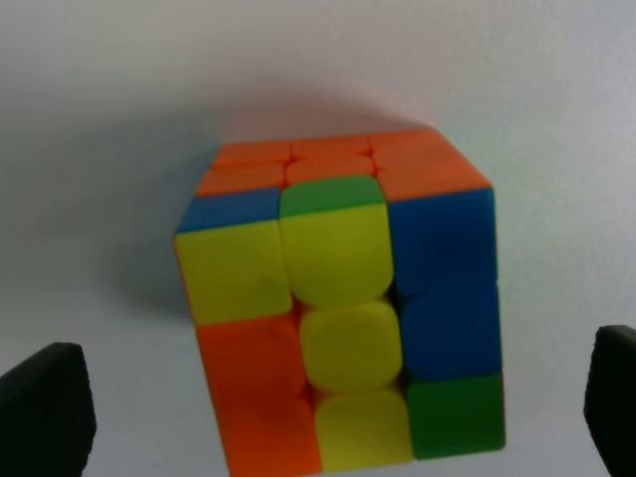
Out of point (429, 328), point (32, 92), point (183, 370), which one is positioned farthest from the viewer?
point (183, 370)

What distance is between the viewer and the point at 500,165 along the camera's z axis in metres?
0.160

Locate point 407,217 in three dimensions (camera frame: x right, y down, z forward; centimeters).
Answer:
(1.5, -0.4, 10.3)

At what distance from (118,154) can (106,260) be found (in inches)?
1.15

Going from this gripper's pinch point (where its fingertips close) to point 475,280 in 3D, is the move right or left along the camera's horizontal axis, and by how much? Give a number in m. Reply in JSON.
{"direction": "right", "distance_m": 0.024}

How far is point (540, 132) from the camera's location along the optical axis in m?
0.158

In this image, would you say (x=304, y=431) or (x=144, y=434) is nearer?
(x=304, y=431)

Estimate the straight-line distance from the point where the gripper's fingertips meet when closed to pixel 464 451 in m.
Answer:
0.028

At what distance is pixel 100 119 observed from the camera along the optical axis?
148 millimetres

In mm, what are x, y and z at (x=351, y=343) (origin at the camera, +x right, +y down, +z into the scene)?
(6, 19, 111)

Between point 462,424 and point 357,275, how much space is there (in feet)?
0.126

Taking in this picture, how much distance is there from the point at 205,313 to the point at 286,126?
2.48 inches

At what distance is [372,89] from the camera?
0.495 feet

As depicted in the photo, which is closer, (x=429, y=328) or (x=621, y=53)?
(x=429, y=328)

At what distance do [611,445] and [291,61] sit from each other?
107 millimetres

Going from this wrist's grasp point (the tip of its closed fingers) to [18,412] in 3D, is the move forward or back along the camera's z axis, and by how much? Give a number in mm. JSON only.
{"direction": "back", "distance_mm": 25}

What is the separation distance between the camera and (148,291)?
0.542ft

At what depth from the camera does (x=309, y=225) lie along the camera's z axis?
10.2cm

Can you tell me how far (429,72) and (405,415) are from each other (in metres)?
0.083

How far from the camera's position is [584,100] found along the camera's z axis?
156mm

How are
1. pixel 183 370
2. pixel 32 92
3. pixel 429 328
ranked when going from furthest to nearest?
pixel 183 370, pixel 32 92, pixel 429 328

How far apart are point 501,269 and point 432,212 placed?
0.077 m

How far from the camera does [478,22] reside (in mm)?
147

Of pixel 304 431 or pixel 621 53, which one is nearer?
pixel 304 431

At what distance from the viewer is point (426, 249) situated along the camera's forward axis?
105 mm

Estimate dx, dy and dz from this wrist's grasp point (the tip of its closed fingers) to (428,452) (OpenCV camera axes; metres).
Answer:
(0.018, 0.014, 0.000)

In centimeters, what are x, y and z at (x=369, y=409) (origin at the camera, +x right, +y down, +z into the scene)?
(0.9, 3.3, 11.6)
